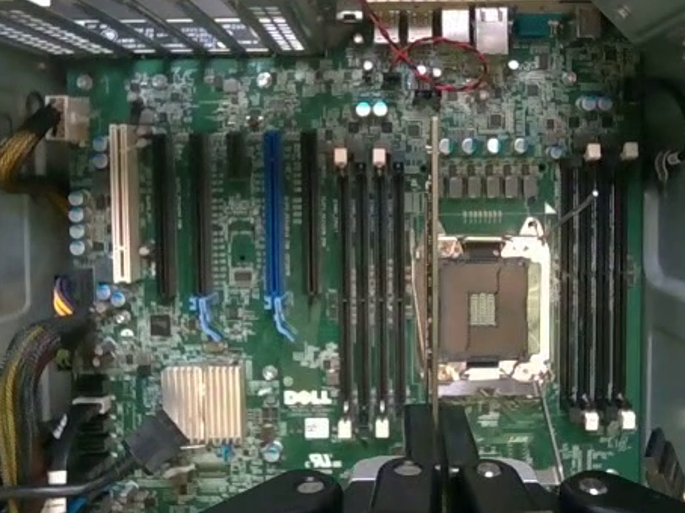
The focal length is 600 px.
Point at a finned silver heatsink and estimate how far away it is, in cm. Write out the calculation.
Position in the image: (202, 396)
Edges: (163, 403), (245, 403)
Apparent size = 245 - 163 = 82 px
Real size ≈ 4.6 cm
Depth = focal length × real size / apparent size = 600 × 4.6 / 82 = 33.7 cm
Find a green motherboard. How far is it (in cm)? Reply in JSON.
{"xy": [263, 196], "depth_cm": 33.8}
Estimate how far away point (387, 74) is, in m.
0.319
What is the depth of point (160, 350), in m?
0.340
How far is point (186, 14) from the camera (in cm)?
25.3
